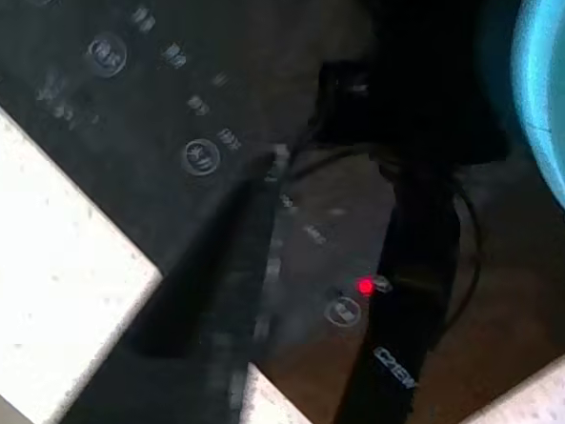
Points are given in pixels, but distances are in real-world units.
how far the spot at pixel (293,207) from the spot at pixel (31,228) Answer: approx 10.1 centimetres
Can you tell how far the spot at pixel (489,372) is from the camera? Answer: Around 23.6 centimetres.
Camera-to-spot at pixel (293,207) range? Answer: It's about 22.4 centimetres away.
Please determine how far apart the spot at pixel (26,245) and the spot at pixel (72,91) are. Answer: Around 6.6 centimetres, point to point.
I'm checking: the spot at pixel (479,264) further than 50 centimetres from the camera? True or false? Answer: false
